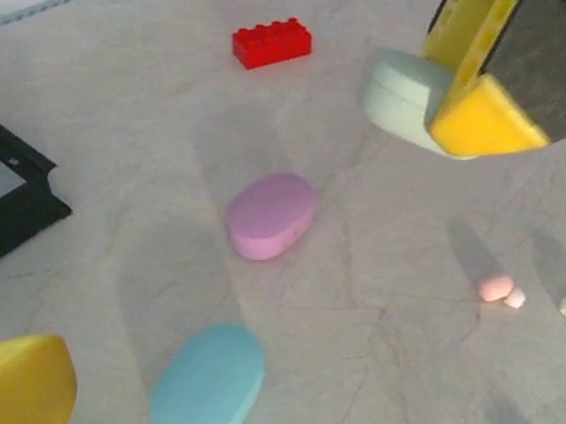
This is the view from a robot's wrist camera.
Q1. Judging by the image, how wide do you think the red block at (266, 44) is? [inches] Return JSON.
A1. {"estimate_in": 1.3}

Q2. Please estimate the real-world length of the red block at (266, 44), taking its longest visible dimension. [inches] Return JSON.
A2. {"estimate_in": 2.7}

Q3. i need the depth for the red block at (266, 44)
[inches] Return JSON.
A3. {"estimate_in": 18.6}

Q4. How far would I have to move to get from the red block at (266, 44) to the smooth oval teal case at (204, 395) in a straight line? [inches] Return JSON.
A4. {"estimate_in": 12.0}

